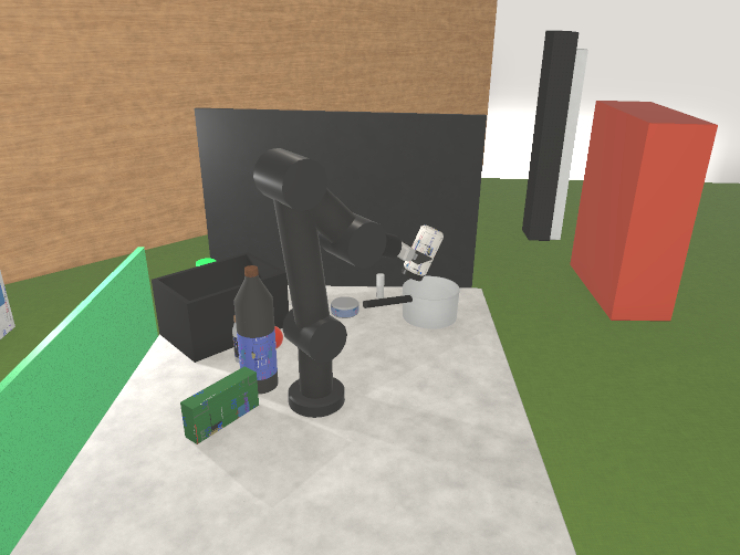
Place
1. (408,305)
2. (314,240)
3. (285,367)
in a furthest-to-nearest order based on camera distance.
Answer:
1. (408,305)
2. (285,367)
3. (314,240)

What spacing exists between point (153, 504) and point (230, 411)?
0.260 m

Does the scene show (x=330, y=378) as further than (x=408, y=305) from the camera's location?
No

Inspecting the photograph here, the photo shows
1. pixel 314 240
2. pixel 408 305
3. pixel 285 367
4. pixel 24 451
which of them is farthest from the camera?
pixel 408 305

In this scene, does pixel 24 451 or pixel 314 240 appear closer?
pixel 314 240

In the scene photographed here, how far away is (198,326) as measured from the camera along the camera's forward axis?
1554 mm

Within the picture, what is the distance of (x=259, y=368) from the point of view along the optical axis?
56.09 inches

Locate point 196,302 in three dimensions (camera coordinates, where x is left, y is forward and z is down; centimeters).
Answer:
(43.5, 152.8, 6.3)

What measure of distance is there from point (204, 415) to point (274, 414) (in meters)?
0.169

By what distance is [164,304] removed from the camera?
1.625 m

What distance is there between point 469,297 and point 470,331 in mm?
223

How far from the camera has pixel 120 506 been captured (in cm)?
113.0

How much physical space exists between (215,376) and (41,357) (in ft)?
1.262

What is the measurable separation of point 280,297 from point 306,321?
43.5cm

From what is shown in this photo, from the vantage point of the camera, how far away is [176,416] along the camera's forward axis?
1376mm

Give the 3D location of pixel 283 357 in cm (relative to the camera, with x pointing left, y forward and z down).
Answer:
(22.8, 160.5, 21.3)

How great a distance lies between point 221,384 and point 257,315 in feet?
0.550

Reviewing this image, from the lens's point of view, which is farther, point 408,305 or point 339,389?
point 408,305

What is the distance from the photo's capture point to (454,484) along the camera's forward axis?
117.7cm

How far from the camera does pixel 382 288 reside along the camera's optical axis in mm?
1922

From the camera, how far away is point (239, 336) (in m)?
1.405

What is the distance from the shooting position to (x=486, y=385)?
4.888 feet

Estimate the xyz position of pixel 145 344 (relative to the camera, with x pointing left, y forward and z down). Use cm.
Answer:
(73.7, 200.9, 22.0)
